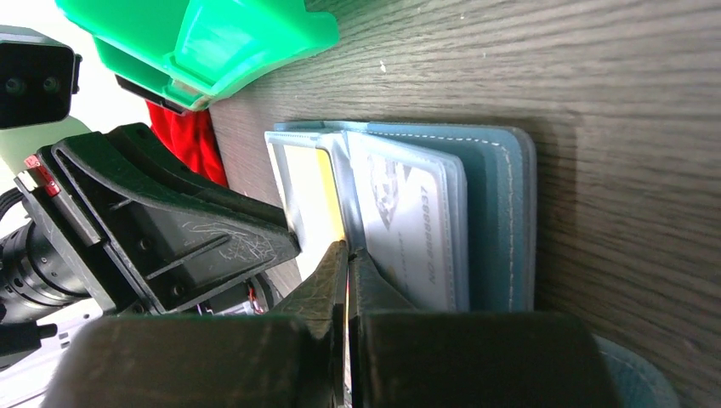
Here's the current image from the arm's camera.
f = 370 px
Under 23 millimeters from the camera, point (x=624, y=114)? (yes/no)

no

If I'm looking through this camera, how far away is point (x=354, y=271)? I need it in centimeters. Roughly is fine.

11 centimeters

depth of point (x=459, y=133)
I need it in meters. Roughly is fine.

0.08 meters

